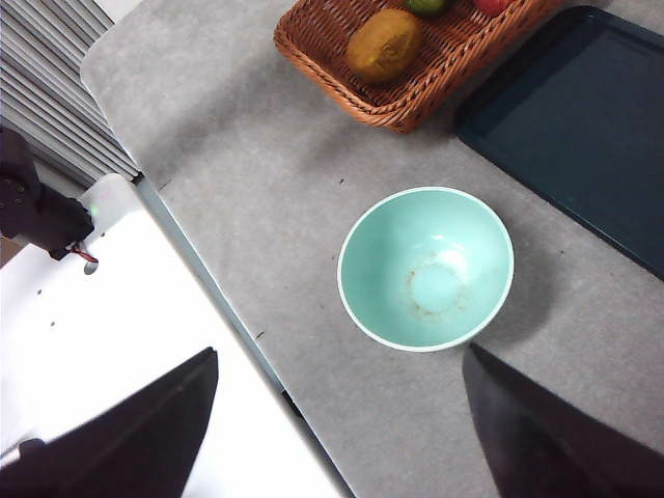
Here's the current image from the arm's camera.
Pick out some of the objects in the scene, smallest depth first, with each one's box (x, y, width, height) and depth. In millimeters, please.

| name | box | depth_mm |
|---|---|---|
| mint green bowl | [337, 187, 177, 165] | 374 |
| black tray | [458, 7, 206, 272] | 377 |
| brown potato | [347, 9, 75, 74] | 420 |
| brown wicker basket | [274, 0, 288, 133] | 480 |

